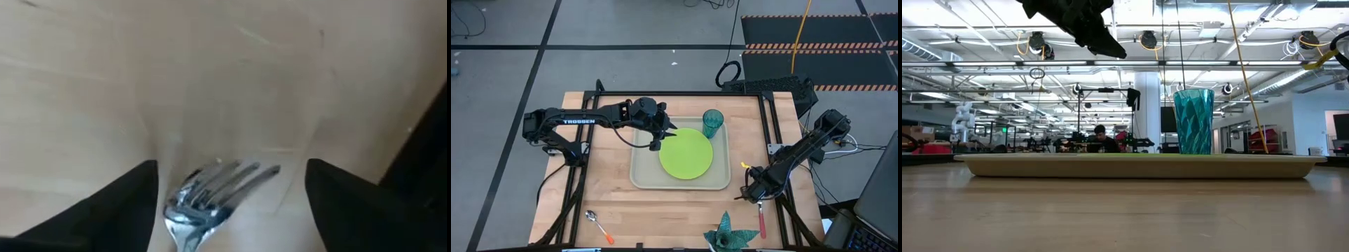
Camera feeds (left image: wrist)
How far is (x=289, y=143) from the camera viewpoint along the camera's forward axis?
0.11 m

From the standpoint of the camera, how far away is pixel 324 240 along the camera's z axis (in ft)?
0.32

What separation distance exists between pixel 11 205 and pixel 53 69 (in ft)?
0.21

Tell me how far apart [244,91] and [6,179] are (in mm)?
89

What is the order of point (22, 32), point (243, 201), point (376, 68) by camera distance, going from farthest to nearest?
point (243, 201) > point (376, 68) > point (22, 32)

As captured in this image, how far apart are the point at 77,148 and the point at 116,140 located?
1.4 cm

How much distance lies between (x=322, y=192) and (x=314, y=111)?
27mm

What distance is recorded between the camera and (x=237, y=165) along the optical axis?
115 mm

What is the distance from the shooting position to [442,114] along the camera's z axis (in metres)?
0.11

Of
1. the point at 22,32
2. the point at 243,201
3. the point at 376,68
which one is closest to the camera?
the point at 22,32

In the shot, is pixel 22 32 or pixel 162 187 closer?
pixel 22 32

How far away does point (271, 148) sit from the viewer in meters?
0.11

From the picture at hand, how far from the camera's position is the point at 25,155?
4.06 inches

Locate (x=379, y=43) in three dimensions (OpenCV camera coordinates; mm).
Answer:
(46, -24, 96)

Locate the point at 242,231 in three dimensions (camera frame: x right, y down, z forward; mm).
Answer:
(8, 44, 135)

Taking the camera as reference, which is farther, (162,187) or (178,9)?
(162,187)

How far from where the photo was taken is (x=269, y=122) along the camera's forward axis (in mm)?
107

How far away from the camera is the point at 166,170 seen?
0.373ft

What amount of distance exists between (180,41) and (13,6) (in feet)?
0.14

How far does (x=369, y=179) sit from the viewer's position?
0.13 metres

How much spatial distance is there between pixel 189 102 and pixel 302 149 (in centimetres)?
4.5

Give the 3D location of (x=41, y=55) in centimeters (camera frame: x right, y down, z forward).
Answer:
(-5.1, -2.0, 8.5)

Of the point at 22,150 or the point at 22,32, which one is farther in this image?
the point at 22,150
